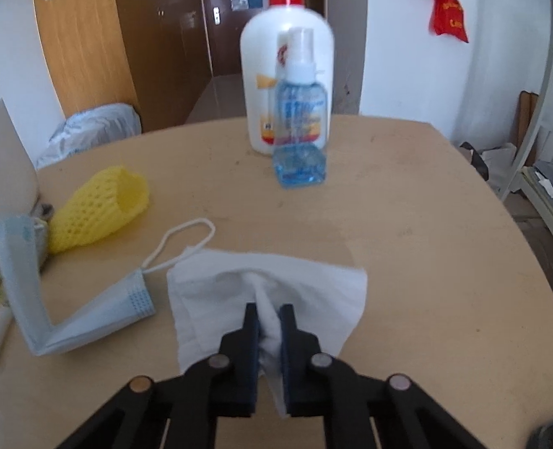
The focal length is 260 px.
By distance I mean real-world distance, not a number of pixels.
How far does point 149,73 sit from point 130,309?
1769mm

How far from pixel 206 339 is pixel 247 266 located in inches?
1.79

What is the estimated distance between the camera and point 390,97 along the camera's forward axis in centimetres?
122.2

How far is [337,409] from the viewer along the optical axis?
0.053 metres

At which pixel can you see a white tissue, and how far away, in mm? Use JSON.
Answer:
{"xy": [263, 290], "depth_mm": 118}

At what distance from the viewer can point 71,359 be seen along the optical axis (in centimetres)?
11.0

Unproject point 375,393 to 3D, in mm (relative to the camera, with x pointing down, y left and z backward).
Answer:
(51, -31, -62)

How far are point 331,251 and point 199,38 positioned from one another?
3.459 meters

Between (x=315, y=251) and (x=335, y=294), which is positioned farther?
(x=315, y=251)

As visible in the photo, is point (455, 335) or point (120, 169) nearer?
point (455, 335)

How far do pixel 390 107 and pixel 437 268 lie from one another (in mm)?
1429

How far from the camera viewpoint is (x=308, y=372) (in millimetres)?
72

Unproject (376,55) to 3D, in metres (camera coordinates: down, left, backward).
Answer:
(-0.885, -0.516, -1.045)

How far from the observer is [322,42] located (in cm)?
16.6

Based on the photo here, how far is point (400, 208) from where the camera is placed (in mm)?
196

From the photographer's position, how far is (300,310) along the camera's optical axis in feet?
0.409

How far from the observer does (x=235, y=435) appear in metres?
0.091

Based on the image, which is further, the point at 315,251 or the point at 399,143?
the point at 399,143
